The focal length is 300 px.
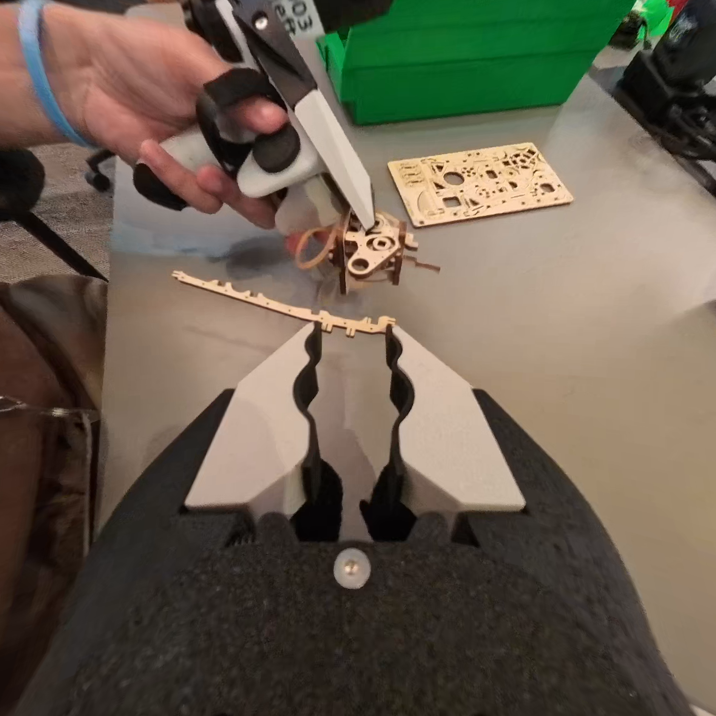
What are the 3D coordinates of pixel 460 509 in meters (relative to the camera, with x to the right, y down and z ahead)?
(0.021, 0.031, 0.062)

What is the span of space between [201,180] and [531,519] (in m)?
0.229

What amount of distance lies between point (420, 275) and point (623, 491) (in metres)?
0.205

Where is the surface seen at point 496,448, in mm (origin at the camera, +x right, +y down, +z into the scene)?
(34, 22, 75)

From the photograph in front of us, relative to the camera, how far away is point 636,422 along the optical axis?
21.4 cm

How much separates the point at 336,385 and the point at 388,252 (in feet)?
0.340

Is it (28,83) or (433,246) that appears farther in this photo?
(433,246)

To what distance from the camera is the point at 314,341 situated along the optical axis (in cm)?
12.1

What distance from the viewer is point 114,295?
0.781 feet

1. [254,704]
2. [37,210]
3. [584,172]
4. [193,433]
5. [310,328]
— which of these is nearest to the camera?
[254,704]

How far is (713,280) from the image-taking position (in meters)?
0.268

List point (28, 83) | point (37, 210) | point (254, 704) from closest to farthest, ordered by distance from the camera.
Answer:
point (254, 704)
point (28, 83)
point (37, 210)

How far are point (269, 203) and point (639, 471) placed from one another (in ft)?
1.007

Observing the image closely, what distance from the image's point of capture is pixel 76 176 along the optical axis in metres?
1.179

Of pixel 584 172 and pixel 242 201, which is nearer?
pixel 242 201

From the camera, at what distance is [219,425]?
0.081m

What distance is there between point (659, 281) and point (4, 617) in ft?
1.651

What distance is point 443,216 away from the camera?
0.927ft

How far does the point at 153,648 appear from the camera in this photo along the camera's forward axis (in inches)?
1.63

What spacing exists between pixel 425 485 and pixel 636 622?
37 millimetres

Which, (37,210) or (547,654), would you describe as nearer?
(547,654)

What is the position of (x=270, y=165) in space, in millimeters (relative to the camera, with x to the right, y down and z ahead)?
(-44, -97, 153)

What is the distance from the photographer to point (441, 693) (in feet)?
0.125
